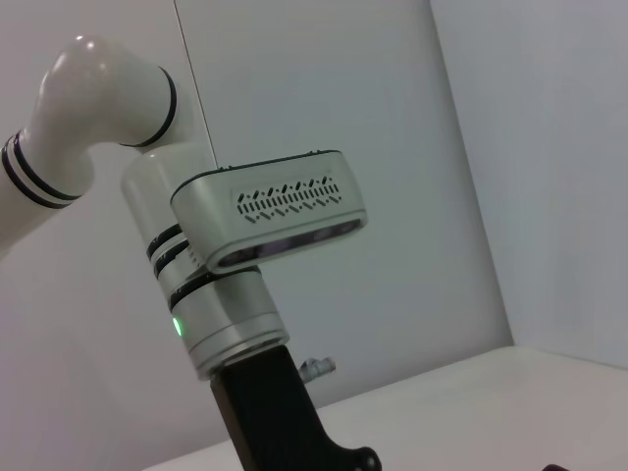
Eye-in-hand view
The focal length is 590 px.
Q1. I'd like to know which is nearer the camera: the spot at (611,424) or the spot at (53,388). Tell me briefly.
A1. The spot at (611,424), by the look of it.

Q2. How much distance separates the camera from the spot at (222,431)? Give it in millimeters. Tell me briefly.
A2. Around 851 millimetres.

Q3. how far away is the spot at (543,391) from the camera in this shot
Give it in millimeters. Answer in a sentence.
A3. It's about 754 millimetres away.

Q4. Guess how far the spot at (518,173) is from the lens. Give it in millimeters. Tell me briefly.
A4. 846 millimetres, roughly.

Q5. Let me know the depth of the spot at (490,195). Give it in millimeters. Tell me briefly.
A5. About 928 millimetres from the camera.

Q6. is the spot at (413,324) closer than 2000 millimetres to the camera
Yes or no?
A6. Yes.

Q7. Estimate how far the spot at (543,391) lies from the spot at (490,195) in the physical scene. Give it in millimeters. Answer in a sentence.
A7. I get 312 millimetres.

